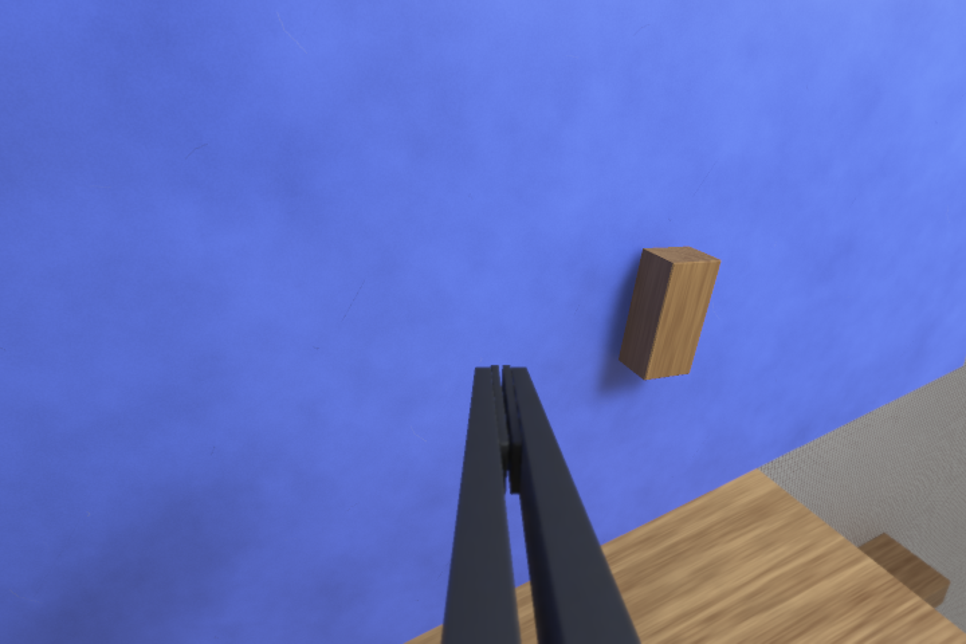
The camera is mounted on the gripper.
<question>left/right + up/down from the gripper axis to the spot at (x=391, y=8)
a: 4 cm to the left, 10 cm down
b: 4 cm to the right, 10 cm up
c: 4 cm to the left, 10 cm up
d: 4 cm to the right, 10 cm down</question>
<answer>c</answer>
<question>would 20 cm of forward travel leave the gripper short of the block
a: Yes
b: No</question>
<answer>b</answer>
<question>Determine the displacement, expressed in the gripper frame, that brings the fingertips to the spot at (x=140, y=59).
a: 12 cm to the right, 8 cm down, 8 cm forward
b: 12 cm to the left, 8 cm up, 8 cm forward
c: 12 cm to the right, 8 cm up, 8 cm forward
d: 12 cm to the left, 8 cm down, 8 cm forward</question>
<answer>b</answer>
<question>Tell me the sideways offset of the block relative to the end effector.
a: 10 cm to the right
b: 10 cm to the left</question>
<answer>a</answer>
